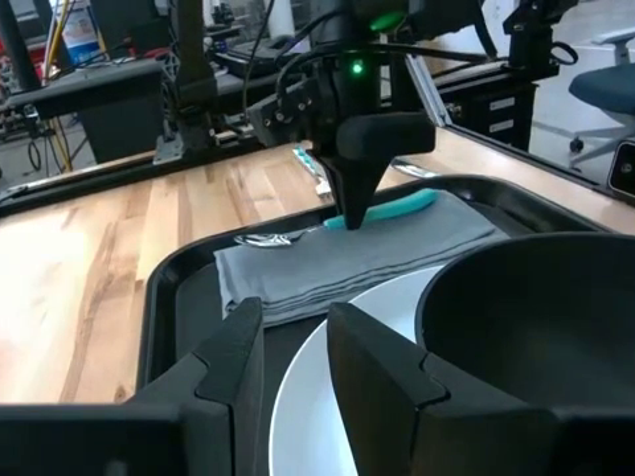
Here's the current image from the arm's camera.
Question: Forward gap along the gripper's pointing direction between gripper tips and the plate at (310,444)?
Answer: roughly 7.4 centimeters

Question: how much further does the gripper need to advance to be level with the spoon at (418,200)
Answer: roughly 31.0 centimeters

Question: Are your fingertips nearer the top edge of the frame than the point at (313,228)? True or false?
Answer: false

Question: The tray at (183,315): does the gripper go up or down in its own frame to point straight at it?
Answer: down

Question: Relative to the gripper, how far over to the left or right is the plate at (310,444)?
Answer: right 1.7 centimeters

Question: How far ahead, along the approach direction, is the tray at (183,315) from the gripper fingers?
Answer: roughly 22.3 centimeters

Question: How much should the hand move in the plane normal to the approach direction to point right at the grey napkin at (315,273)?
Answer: right 3.9 centimeters and down 9.5 centimeters

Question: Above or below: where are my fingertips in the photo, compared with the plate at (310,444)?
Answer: above

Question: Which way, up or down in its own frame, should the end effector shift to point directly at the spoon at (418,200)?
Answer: down

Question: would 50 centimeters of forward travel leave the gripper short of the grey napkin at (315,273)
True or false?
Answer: false

